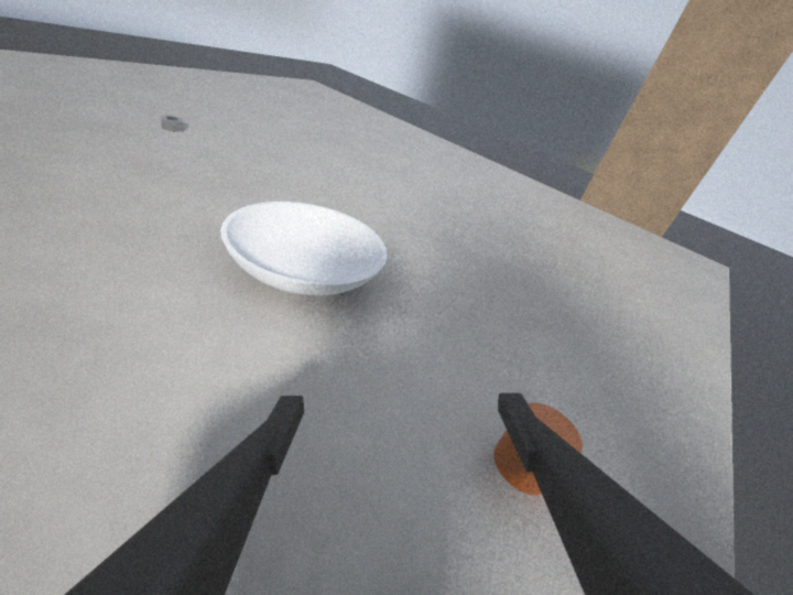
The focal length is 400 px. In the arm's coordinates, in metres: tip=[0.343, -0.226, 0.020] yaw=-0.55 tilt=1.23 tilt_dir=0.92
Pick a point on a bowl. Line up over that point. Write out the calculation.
Bowl: pixel (303, 247)
Spot straight below the gripper: (371, 476)
Gap right in the image ≈ -0.059 m
Gap up in the image ≈ 0.165 m
Image right, in the arm's axes = (cos(yaw), sin(yaw)) = (cos(-0.55), sin(-0.55)) = (0.853, -0.523)
Image up, in the arm's axes = (-sin(yaw), cos(yaw)) = (0.523, 0.853)
Move = gap right × image right + gap up × image up = -0.059 × (0.853, -0.523) + 0.165 × (0.523, 0.853) = (0.036, 0.172) m
New position = tip + move = (0.343, -0.226) + (0.036, 0.172) = (0.379, -0.054) m
Length of the move = √(0.036² + 0.172²) = 0.176 m
Lined up before moving (within 0.02 m)? 0.176 ≥ 0.02, so no
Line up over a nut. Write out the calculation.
Nut: pixel (172, 123)
Spot straight below the gripper: (371, 476)
Gap right in the image ≈ -0.226 m
Gap up in the image ≈ 0.346 m
Image right, in the arm's axes = (cos(yaw), sin(yaw)) = (cos(-0.55), sin(-0.55)) = (0.853, -0.523)
Image up, in the arm's axes = (-sin(yaw), cos(yaw)) = (0.523, 0.853)
Move = gap right × image right + gap up × image up = -0.226 × (0.853, -0.523) + 0.346 × (0.523, 0.853) = (-0.012, 0.413) m
New position = tip + move = (0.343, -0.226) + (-0.012, 0.413) = (0.331, 0.187) m
Length of the move = √((-0.012)² + 0.413²) = 0.413 m
Lined up before moving (within 0.02 m)? 0.413 ≥ 0.02, so no
